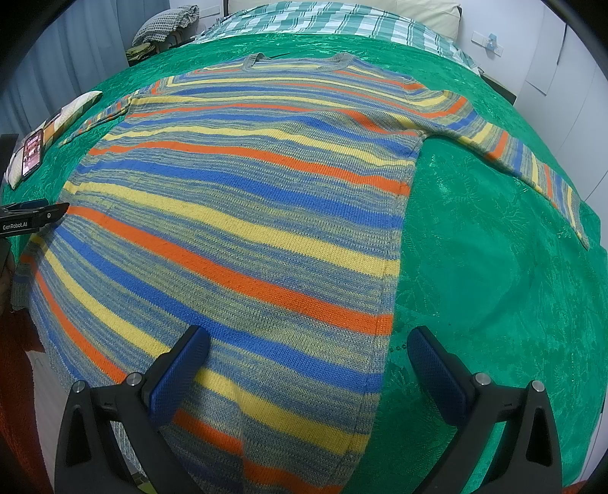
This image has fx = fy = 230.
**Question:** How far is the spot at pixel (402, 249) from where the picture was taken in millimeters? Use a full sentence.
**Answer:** The z-distance from the camera to the spot at pixel (402, 249) is 124 mm.

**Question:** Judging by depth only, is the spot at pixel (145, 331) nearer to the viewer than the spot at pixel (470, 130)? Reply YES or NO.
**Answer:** YES

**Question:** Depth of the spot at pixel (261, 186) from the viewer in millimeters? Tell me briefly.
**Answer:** The spot at pixel (261, 186) sits 137 mm from the camera.

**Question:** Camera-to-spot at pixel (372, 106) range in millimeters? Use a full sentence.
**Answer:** Relative to the camera, the spot at pixel (372, 106) sits at a depth of 193 mm.

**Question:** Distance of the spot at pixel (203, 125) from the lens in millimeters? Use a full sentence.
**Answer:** From the lens, the spot at pixel (203, 125) is about 175 mm away.

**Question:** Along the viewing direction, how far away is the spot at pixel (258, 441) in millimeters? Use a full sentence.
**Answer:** The estimated depth of the spot at pixel (258, 441) from the camera is 78 mm.

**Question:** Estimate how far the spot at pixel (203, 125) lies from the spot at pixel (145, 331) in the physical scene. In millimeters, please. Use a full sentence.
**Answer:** The spot at pixel (203, 125) lies at a distance from the spot at pixel (145, 331) of about 179 mm.

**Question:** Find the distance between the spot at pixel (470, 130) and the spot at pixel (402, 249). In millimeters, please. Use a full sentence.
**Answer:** Between the spot at pixel (470, 130) and the spot at pixel (402, 249), the distance is 204 mm.

